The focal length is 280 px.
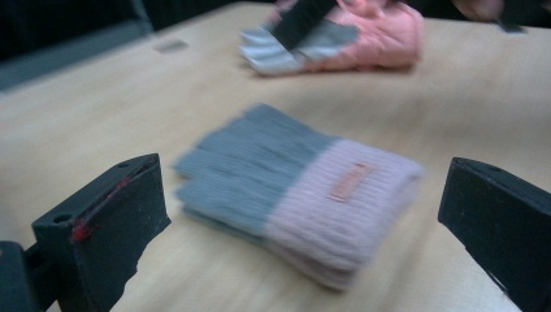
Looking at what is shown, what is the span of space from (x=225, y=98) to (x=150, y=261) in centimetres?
17.9

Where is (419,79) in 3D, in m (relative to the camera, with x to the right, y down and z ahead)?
(0.145, -0.077, 0.284)

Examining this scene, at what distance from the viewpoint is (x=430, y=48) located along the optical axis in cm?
33.7

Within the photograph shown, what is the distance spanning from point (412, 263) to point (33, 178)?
0.916 ft

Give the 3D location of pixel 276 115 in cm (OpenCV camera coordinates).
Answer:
(0.0, -3.7, 25.1)

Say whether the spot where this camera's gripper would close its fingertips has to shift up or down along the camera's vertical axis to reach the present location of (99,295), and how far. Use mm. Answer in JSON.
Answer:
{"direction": "down", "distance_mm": 22}

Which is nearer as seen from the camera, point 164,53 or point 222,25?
point 164,53

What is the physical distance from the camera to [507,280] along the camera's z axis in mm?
69

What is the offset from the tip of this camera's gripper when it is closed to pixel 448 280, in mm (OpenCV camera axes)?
(76, 53, 24)

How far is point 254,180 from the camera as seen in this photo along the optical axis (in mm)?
189

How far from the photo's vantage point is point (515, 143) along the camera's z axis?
0.669ft

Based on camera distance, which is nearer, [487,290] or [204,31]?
[487,290]

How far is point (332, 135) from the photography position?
226 mm

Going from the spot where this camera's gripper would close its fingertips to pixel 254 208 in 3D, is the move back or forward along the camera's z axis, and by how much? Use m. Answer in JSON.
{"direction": "forward", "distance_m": 0.056}

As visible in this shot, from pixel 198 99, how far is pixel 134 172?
235 millimetres

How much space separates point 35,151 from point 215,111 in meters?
0.164

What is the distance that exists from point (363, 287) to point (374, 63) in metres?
0.242

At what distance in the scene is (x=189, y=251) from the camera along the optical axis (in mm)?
162

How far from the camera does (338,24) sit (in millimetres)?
307

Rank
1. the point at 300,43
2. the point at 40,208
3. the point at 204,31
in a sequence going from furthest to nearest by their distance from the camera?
the point at 204,31, the point at 40,208, the point at 300,43

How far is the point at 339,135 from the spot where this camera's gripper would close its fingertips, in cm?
12.1

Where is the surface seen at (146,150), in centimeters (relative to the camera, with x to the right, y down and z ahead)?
(-11.0, -0.5, 23.8)

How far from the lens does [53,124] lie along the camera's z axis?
285 millimetres

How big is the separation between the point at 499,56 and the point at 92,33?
64.18 inches

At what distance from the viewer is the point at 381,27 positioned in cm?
28.6

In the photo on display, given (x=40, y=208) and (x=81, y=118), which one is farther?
(x=81, y=118)

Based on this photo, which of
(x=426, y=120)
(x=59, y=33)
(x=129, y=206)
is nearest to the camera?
(x=129, y=206)
